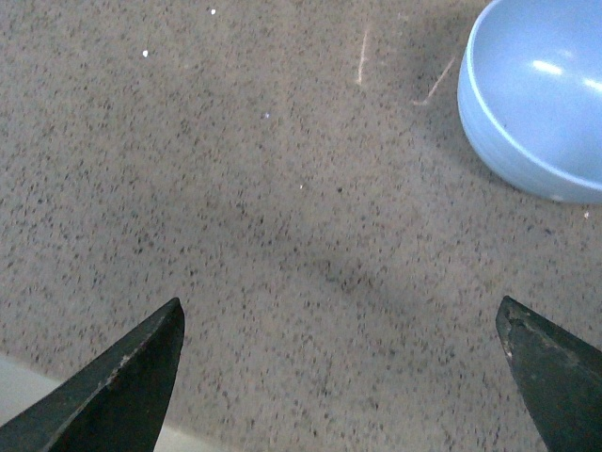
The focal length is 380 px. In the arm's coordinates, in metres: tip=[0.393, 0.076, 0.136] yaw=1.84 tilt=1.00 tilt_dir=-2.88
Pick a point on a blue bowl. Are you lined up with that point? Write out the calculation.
Blue bowl: at (530, 85)
Spot straight below the gripper: (311, 363)
Gap right in the picture ≈ 0.147 m
Gap up in the picture ≈ 0.176 m
Picture right, in the arm's axes = (cos(yaw), sin(yaw)) = (cos(1.84), sin(1.84)) = (-0.266, 0.964)
Picture up, in the arm's axes = (-sin(yaw), cos(yaw)) = (-0.964, -0.266)
Move = gap right · picture right + gap up · picture up = 0.147 · (-0.266, 0.964) + 0.176 · (-0.964, -0.266) = (-0.209, 0.095) m
Target = tip + move = (0.393, 0.076) + (-0.209, 0.095) = (0.184, 0.171) m
Length of the move = √((-0.209)² + 0.095²) = 0.230 m
Lined up (within 0.02 m)? 0.230 ≥ 0.02, so no
